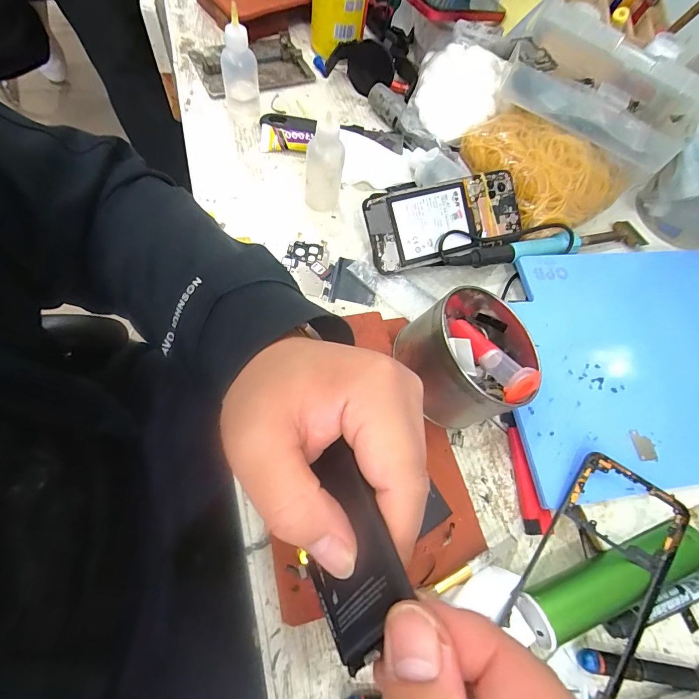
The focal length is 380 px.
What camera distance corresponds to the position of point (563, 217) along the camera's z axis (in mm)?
375

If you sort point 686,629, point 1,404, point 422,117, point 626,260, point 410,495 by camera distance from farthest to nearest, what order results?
point 422,117 → point 626,260 → point 686,629 → point 1,404 → point 410,495

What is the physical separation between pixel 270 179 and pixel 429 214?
0.172 m

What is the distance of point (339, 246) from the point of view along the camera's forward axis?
373 mm

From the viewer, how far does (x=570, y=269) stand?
368 mm

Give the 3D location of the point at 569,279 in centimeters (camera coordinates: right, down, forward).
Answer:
(21.2, -6.8, 36.4)

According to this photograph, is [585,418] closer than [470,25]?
Yes

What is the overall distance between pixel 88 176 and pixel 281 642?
354 millimetres

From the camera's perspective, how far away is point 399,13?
1.612ft

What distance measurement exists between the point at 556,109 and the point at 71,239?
455 mm

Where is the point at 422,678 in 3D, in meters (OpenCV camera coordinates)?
(0.020, 0.091, 0.105)

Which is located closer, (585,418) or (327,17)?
(585,418)

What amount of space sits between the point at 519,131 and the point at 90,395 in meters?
0.457

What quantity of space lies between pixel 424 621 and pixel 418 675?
1.3 cm

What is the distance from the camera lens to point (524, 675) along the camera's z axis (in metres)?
0.102

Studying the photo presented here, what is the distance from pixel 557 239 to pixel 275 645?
0.421 meters

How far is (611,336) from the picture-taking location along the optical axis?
344 millimetres

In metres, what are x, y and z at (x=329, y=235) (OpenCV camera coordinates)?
(-0.020, -0.114, 0.380)

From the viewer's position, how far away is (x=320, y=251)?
1.201 feet

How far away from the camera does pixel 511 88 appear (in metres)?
0.396

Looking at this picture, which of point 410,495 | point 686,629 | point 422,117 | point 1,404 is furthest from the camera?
point 422,117

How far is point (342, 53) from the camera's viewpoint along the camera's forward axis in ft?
1.541
